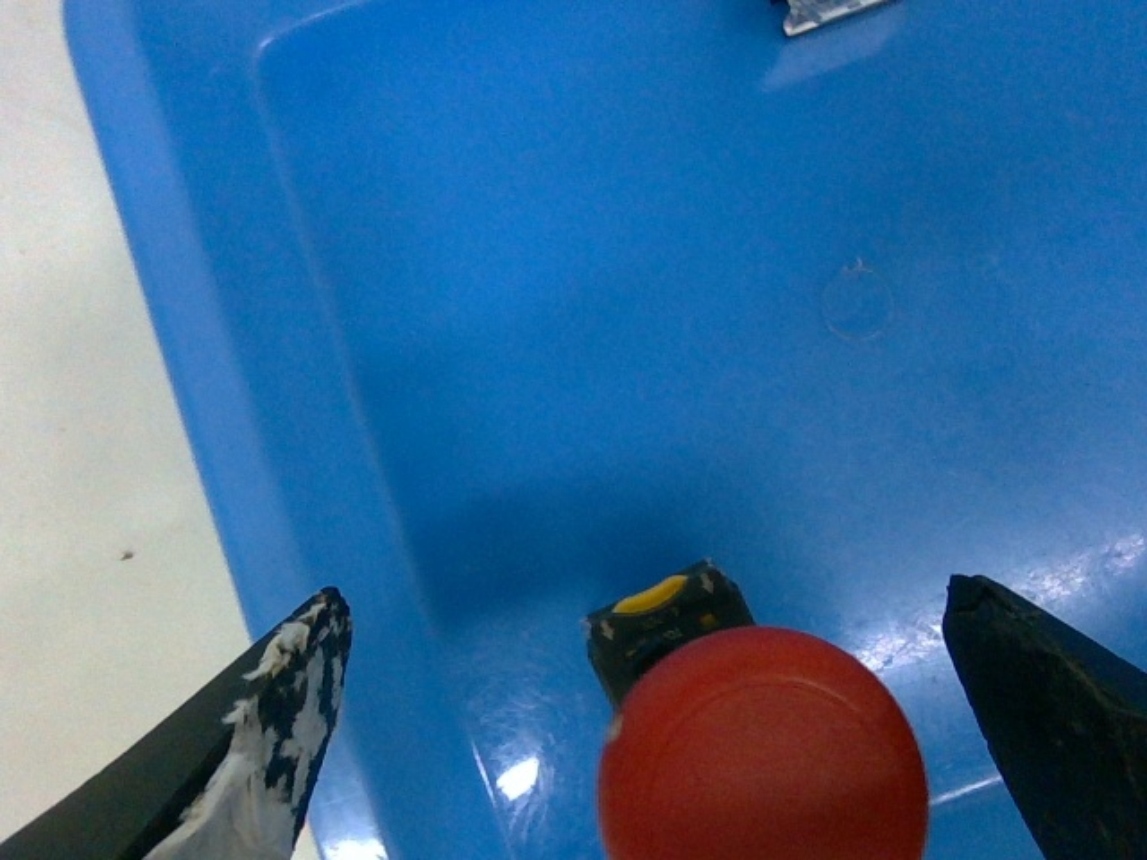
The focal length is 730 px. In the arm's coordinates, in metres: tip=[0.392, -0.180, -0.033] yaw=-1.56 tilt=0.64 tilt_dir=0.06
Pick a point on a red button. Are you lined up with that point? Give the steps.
Red button: at (762, 742)
Where the gripper would land if it went straight down: (653, 611)
Error right in the image ~ 0.011 m
Error up in the image ~ -0.011 m
Image right, in the arm's axes = (cos(yaw), sin(yaw)) = (cos(-1.56), sin(-1.56)) = (0.011, -1.000)
Image up, in the arm's axes = (-sin(yaw), cos(yaw)) = (1.000, 0.011)
Move = error right * image right + error up * image up = 0.011 * (0.011, -1.000) + (-0.011) * (1.000, 0.011) = (-0.011, -0.011) m
New position = tip + move = (0.392, -0.180) + (-0.011, -0.011) = (0.381, -0.191) m
Distance to move = sqrt((-0.011)**2 + (-0.011)**2) = 0.016 m
Lined up (within 0.02 m)? 0.016 < 0.02, so yes
